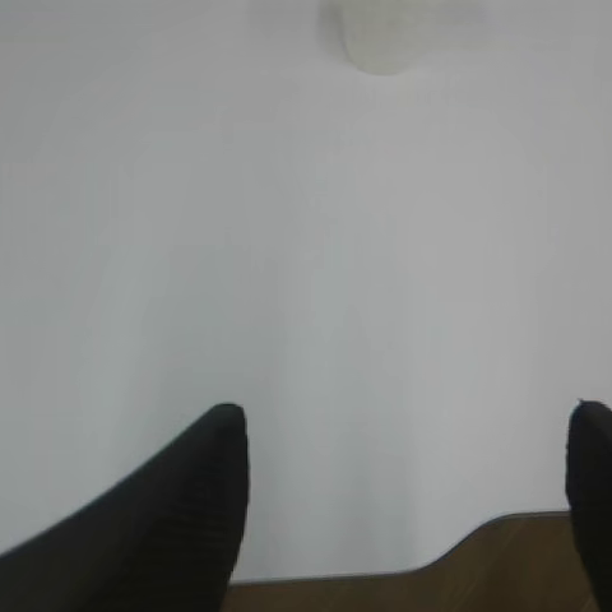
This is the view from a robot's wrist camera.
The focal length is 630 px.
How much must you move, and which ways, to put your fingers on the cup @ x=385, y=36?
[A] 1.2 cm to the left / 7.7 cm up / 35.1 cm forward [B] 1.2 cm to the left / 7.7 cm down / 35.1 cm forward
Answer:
A
